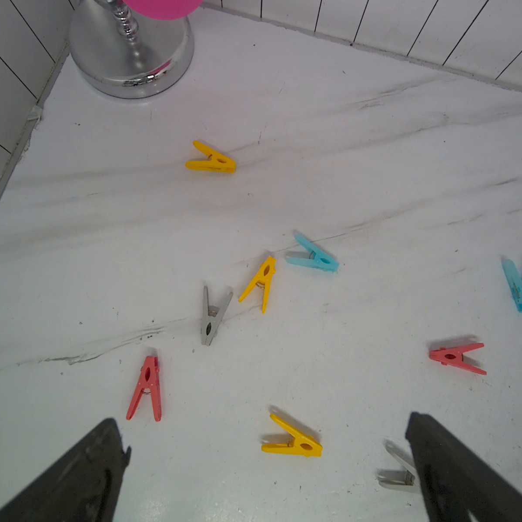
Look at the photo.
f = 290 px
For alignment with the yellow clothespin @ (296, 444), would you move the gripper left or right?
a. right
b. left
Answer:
a
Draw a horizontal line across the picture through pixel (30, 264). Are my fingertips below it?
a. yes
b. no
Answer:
a
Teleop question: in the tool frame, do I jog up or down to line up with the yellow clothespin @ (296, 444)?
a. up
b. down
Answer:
b
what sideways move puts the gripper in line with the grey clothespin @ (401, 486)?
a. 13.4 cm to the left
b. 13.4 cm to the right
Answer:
b
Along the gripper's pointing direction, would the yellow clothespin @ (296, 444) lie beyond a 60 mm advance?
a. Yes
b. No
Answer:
a
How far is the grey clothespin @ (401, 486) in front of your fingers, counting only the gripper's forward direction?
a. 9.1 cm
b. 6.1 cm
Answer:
a
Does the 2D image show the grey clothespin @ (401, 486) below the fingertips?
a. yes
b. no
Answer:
a
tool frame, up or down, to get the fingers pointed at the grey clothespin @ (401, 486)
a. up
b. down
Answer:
b
